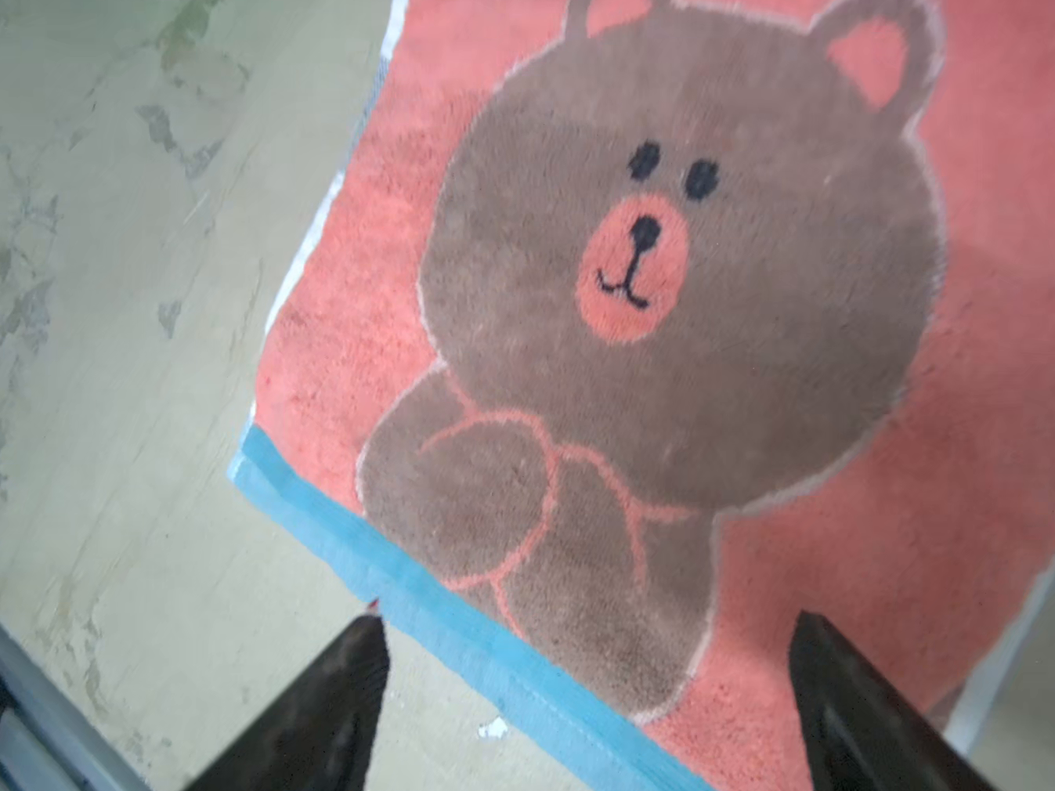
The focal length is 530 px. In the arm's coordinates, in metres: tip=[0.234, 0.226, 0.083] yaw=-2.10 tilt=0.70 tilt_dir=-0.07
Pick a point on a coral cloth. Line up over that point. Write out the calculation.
Coral cloth: at (797, 173)
Where the gripper would land: (666, 563)
Offset right in the picture ≈ 0.043 m
Offset up in the picture ≈ 0.106 m
Picture right, in the arm's axes = (cos(yaw), sin(yaw)) = (cos(-2.10), sin(-2.10)) = (-0.505, -0.863)
Picture up, in the arm's axes = (-sin(yaw), cos(yaw)) = (0.863, -0.505)
Move = offset right × picture right + offset up × picture up = 0.043 × (-0.505, -0.863) + 0.106 × (0.863, -0.505) = (0.070, -0.091) m
Goal = tip + move = (0.234, 0.226) + (0.070, -0.091) = (0.304, 0.135) m
Length of the move = √(0.070² + (-0.091)²) = 0.115 m
Lined up to begin with (within 0.02 m)? 0.115 ≥ 0.02, so no
